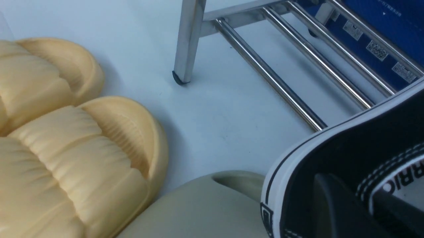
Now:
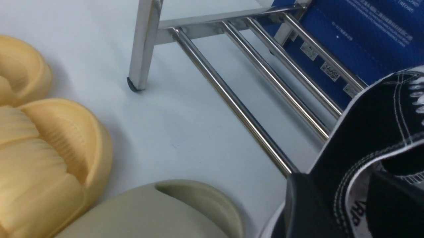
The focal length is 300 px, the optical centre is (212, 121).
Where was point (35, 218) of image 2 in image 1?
[109, 210]
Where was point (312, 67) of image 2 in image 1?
[357, 47]
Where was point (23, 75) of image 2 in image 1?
[77, 75]
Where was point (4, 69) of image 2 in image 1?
[60, 71]
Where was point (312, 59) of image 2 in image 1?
[357, 39]
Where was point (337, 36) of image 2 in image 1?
[383, 13]
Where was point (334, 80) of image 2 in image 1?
[382, 59]
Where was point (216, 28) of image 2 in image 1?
[255, 15]
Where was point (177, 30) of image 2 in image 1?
[219, 21]
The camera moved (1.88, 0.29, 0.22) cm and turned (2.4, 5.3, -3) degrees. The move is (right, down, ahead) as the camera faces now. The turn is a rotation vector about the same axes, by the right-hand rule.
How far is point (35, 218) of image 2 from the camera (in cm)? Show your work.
In image 1: (109, 210)
Lens distortion: small
Corrected for the turn = (109, 210) rotated by (-2.4, -5.3, 3) degrees = (70, 221)
Shift in x = 70 - 35 = 35 px
Pixels from centre = 70 - 212 = -142 px
Depth = (focal length * move right - pixels from centre * move ahead) / shift = (300 * 1.88 - (-142) * 0.22) / 35 = (564 - (-31.24)) / 35 = 595.24 / 35 = 17.0 cm
